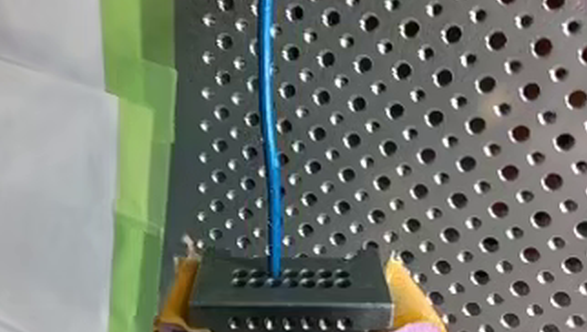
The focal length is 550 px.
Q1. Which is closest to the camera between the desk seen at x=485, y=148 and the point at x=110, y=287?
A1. desk seen at x=485, y=148

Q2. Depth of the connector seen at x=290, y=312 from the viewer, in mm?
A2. 105

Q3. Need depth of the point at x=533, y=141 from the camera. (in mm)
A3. 267

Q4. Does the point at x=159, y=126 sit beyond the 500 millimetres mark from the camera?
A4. No

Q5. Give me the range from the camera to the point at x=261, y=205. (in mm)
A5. 335

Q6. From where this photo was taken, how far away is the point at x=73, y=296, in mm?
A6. 425

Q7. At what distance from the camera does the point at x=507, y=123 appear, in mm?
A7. 269

